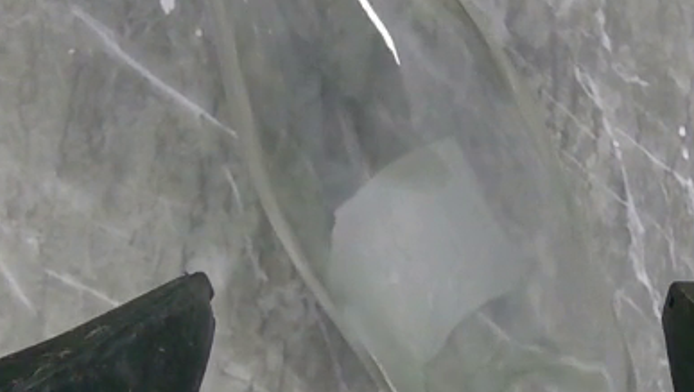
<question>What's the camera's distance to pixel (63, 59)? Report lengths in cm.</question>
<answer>29.3 centimeters.</answer>
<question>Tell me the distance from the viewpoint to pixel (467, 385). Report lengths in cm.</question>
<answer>31.8 centimeters.</answer>
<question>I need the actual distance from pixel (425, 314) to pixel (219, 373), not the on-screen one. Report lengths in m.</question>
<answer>0.082 meters.</answer>
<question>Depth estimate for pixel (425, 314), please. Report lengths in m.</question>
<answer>0.313 meters.</answer>
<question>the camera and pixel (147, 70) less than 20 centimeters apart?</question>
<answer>Nope.</answer>
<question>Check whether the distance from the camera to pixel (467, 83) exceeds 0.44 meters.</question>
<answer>Nope.</answer>
